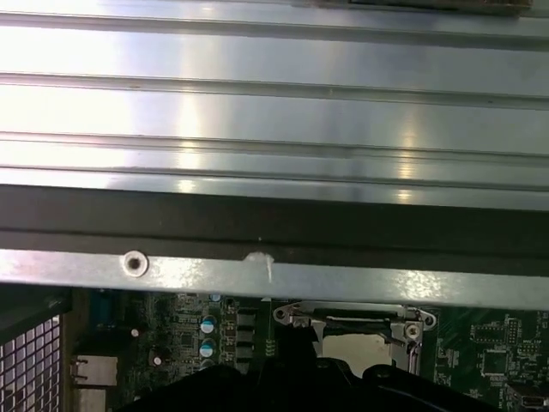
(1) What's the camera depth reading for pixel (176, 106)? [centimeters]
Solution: 22.6 centimeters
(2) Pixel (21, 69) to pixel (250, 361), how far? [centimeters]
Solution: 23.9 centimeters
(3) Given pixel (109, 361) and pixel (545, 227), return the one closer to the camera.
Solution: pixel (545, 227)
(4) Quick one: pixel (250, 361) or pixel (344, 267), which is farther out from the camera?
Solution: pixel (250, 361)
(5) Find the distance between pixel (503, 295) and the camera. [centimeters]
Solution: 6.4 centimeters
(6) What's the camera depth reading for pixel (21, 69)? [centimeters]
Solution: 21.7 centimeters
